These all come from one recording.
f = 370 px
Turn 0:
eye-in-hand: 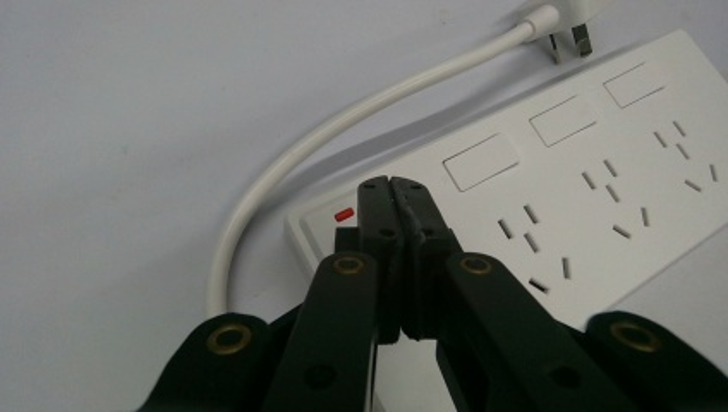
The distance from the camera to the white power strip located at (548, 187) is 14.4 centimetres.
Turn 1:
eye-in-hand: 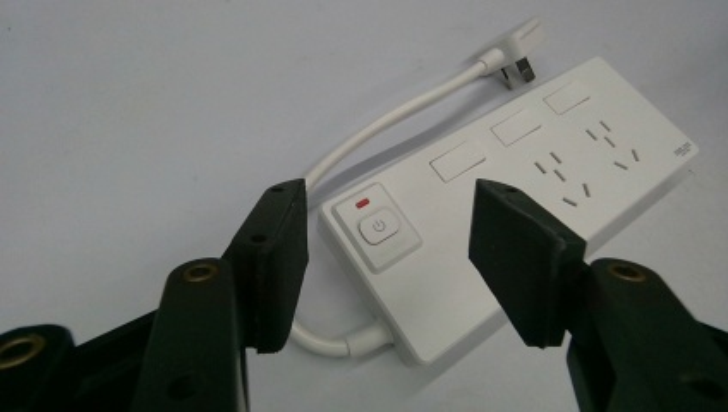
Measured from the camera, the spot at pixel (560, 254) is 7.7 centimetres away.
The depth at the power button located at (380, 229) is 17.2 centimetres.
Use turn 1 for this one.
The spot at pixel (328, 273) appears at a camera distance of 18.9 centimetres.
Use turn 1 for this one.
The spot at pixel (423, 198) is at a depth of 18.4 centimetres.
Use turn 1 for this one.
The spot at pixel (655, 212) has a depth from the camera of 22.5 centimetres.
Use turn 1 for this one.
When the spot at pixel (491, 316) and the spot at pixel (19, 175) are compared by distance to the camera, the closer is the spot at pixel (491, 316).
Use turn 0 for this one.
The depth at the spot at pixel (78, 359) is 12.7 centimetres.
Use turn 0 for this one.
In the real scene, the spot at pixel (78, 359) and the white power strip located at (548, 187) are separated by 18.1 centimetres, point to point.
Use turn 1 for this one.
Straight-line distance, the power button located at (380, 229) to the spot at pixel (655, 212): 17.9 centimetres.
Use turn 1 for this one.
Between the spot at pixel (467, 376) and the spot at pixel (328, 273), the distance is 8.3 centimetres.
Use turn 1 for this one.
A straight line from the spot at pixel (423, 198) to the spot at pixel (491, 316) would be 6.3 centimetres long.
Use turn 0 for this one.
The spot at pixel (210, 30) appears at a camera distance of 16.9 centimetres.
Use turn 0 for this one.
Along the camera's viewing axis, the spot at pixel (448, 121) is 17.6 centimetres out.
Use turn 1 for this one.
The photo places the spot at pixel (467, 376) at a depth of 17.6 centimetres.
